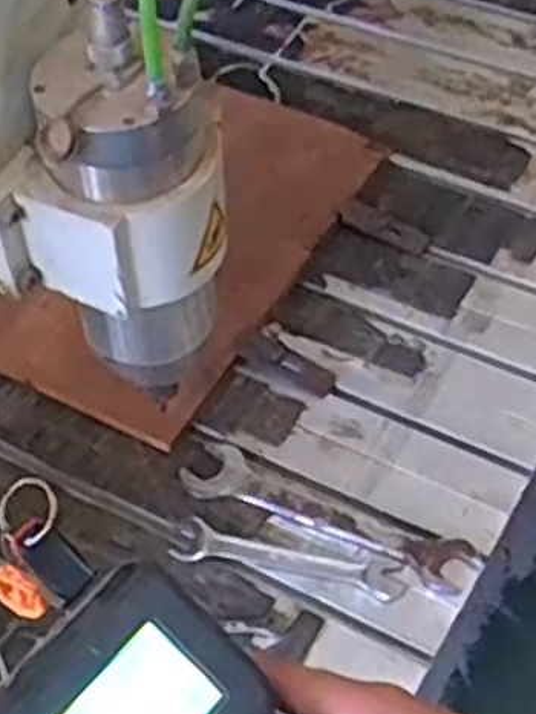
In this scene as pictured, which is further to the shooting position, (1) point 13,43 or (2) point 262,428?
(2) point 262,428

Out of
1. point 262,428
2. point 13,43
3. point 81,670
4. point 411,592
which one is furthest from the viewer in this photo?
point 262,428

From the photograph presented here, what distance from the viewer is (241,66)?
4.203 ft

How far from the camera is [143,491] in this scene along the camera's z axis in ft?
3.011

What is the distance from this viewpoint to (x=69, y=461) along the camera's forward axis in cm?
92.8

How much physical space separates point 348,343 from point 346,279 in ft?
0.251

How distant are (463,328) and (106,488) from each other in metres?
0.373

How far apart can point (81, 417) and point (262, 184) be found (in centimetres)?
33.5

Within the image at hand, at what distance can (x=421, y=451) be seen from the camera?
95.6cm

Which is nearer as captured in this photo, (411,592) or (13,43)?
(13,43)

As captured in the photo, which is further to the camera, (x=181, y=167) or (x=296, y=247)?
(x=296, y=247)

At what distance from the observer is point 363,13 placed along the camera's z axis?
135.7 centimetres

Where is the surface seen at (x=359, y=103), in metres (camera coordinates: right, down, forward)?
(0.101, -0.282, 1.256)

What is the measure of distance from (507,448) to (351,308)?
20.6cm

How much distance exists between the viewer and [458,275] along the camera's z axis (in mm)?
1076

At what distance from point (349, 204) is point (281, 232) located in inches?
3.10

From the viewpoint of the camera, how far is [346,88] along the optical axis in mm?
1272

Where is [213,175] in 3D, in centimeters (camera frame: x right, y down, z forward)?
(-3.5, -11.3, 69.0)

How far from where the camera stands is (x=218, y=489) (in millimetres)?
921

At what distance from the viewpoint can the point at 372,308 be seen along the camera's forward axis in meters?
1.052

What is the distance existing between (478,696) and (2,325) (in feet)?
3.073

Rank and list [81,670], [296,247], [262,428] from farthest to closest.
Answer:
[296,247], [262,428], [81,670]

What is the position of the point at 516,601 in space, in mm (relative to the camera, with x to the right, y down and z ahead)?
(384, 378, 1653)
